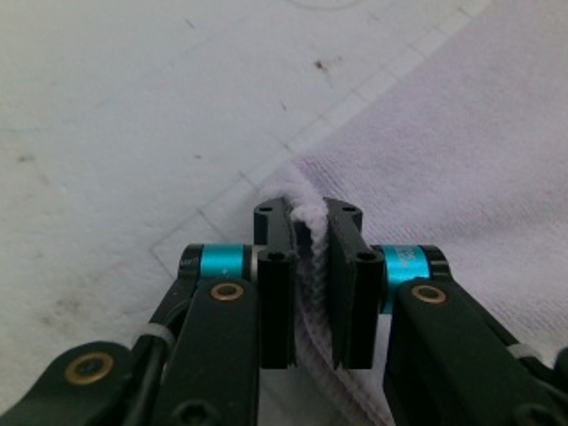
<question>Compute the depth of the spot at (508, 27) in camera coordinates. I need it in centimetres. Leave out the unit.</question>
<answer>17.9</answer>
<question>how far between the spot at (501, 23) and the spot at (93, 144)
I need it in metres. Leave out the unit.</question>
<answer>0.184</answer>
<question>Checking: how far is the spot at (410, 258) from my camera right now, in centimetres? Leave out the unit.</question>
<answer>8.2</answer>
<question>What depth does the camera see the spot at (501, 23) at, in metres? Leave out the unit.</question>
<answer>0.180</answer>
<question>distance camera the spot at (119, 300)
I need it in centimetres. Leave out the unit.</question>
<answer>10.9</answer>
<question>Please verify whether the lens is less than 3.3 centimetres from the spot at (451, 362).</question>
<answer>no</answer>
